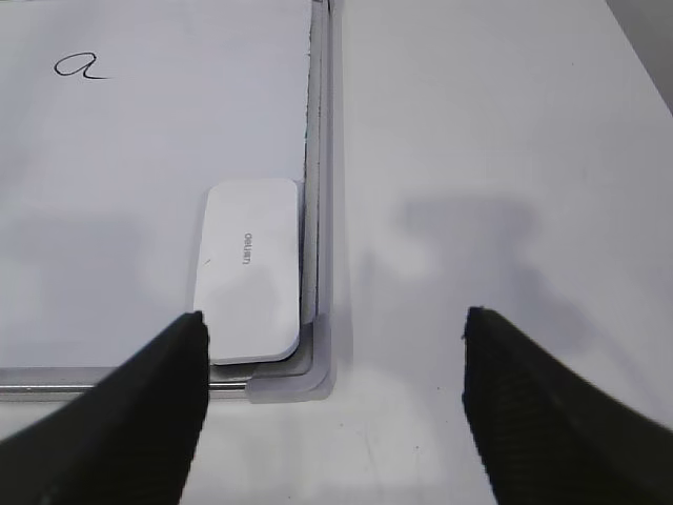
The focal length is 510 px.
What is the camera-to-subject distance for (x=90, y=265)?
35.5 cm

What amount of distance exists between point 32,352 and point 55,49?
324 mm

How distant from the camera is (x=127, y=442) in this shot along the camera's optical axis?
0.256 feet

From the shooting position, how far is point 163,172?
0.405 metres

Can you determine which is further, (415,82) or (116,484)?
(415,82)

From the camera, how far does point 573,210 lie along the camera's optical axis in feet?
1.255

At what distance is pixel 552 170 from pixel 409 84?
0.148 meters

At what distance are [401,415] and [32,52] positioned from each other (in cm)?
48.0

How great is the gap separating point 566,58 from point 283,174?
0.959 ft

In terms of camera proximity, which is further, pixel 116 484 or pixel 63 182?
pixel 63 182

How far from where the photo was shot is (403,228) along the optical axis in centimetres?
37.7

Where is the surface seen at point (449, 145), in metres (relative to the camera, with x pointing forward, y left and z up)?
(0.424, -0.091, 0.072)

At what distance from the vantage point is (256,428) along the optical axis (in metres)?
0.298

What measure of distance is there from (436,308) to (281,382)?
0.370 ft

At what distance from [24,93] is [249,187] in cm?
26.5

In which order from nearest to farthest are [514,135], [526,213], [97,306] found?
[97,306] < [526,213] < [514,135]

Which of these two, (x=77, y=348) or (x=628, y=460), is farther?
(x=77, y=348)

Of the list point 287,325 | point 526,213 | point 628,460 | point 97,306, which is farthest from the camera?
point 526,213

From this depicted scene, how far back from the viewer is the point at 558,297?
0.342 m

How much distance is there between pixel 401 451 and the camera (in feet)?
0.948

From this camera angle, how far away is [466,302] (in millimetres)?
342

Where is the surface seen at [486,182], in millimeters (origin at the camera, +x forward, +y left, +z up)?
(401, -114, 39)

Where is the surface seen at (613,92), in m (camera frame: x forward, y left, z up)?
(0.455, -0.240, 0.123)
